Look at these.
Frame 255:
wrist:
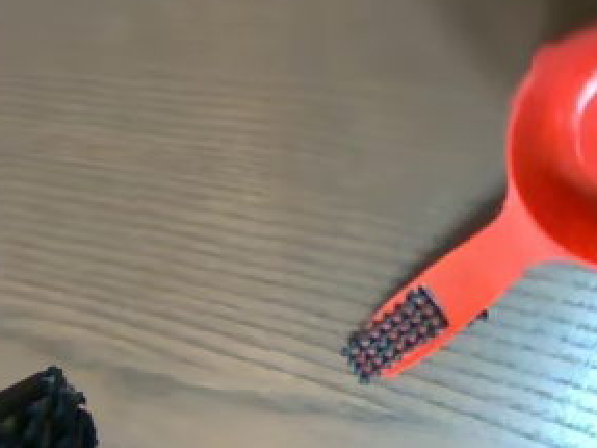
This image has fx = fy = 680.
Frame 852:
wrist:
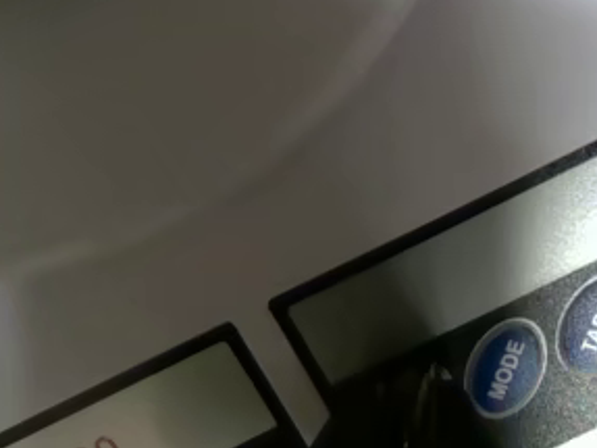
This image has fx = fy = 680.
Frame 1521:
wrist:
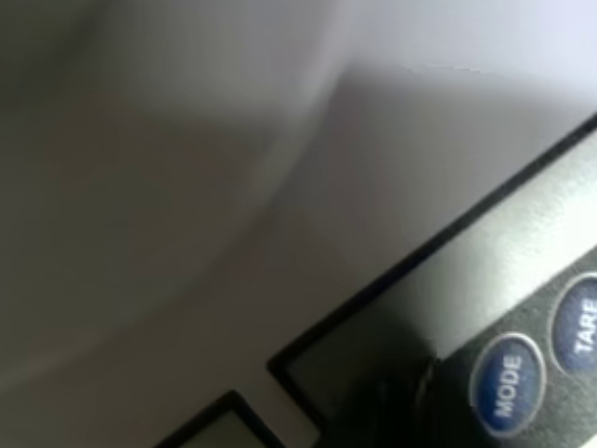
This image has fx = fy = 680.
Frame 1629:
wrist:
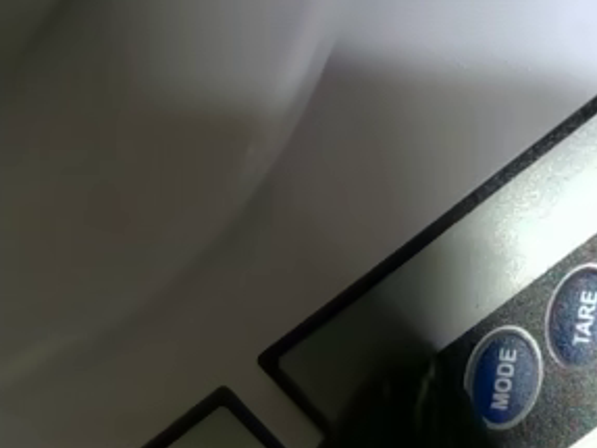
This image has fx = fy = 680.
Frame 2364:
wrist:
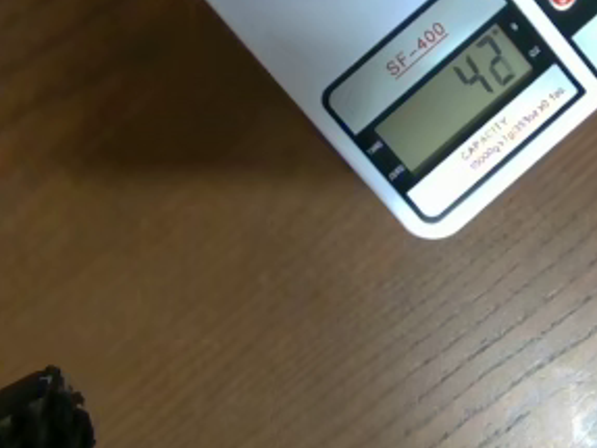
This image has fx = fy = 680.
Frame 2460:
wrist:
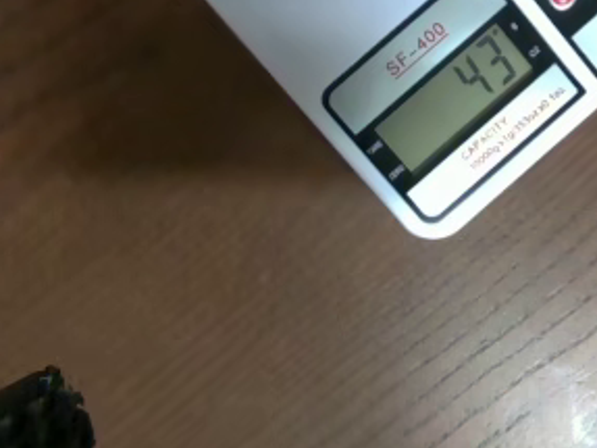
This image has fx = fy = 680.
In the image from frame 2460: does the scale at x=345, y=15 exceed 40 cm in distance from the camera no
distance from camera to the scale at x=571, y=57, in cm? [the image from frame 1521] Around 8.9 cm.
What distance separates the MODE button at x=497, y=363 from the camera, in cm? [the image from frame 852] About 9.4 cm from the camera.
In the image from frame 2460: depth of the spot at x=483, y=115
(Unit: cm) That's 20.9 cm.
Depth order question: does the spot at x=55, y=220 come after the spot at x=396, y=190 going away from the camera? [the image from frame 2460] yes
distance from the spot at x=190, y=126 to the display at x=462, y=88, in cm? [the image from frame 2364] That's roughly 9.5 cm.
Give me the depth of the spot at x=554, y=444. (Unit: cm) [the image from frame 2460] About 23.0 cm from the camera.
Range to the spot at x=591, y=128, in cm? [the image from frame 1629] Approximately 8.6 cm.
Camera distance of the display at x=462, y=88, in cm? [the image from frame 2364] Looks like 20.9 cm.
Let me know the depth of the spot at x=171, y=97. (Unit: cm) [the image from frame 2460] About 24.1 cm.
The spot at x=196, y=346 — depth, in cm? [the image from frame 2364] The depth is 24.5 cm.
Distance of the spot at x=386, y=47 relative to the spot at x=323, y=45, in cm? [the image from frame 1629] Around 0.8 cm, point to point.
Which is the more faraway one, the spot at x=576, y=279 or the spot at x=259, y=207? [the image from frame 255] The spot at x=259, y=207 is the farther one.
